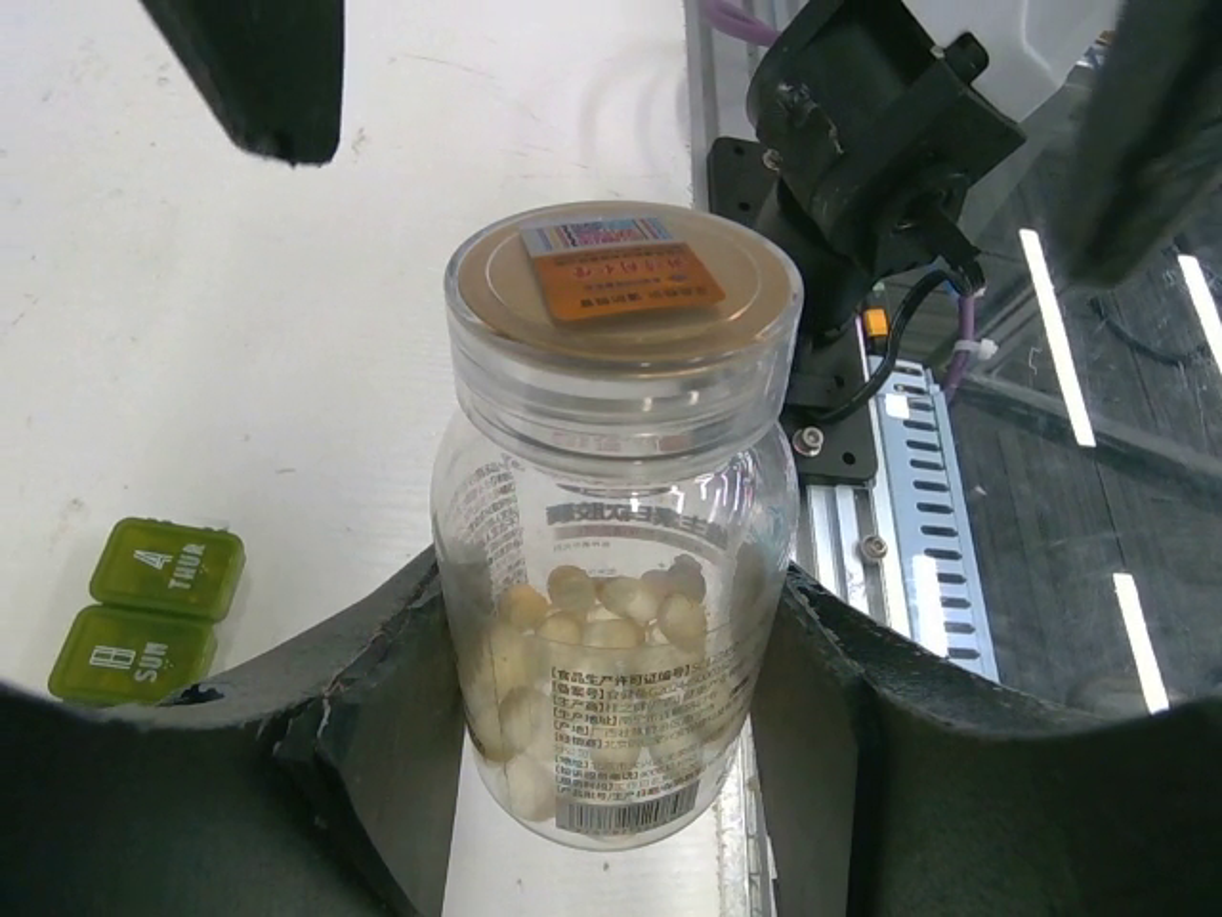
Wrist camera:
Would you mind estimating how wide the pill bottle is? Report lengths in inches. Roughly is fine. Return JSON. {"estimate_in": 2}
